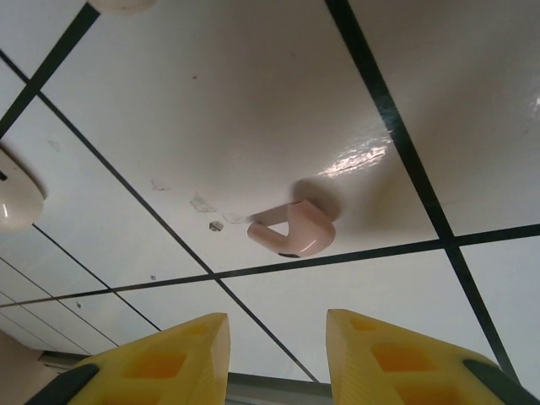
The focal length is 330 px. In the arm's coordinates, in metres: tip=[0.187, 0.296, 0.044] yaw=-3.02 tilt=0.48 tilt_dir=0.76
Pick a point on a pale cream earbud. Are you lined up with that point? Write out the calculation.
Pale cream earbud: at (312, 232)
Going straight down, the gripper lands at: (312, 245)
Gap right in the picture ≈ 0.002 m
Gap up in the picture ≈ 0.017 m
Picture right, in the arm's axes = (cos(yaw), sin(yaw)) = (cos(-3.02), sin(-3.02)) = (-0.993, -0.121)
Picture up, in the arm's axes = (-sin(yaw), cos(yaw)) = (0.121, -0.993)
Move = gap right * picture right + gap up * picture up = 0.002 * (-0.993, -0.121) + 0.017 * (0.121, -0.993) = (0.000, -0.017) m
Target = tip + move = (0.187, 0.296) + (0.000, -0.017) = (0.187, 0.279) m
Length of the move = sqrt(0.000^2 + (-0.017)^2) = 0.017 m
Lined up (within 0.02 m)? 0.017 < 0.02, so yes
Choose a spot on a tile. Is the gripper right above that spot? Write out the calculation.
Tile: at (411, 291)
Going straight down, the gripper lands at: (312, 245)
Gap right in the picture ≈ 0.035 m
Gap up in the picture ≈ -0.010 m
Picture right, in the arm's axes = (cos(yaw), sin(yaw)) = (cos(-3.02), sin(-3.02)) = (-0.993, -0.121)
Picture up, in the arm's axes = (-sin(yaw), cos(yaw)) = (0.121, -0.993)
Move = gap right * picture right + gap up * picture up = 0.035 * (-0.993, -0.121) + (-0.010) * (0.121, -0.993) = (-0.036, 0.006) m
Target = tip + move = (0.187, 0.296) + (-0.036, 0.006) = (0.151, 0.302) m
Length of the move = sqrt((-0.036)^2 + 0.006^2) = 0.036 m
Lined up (within 0.02 m)? 0.036 >= 0.02, so no
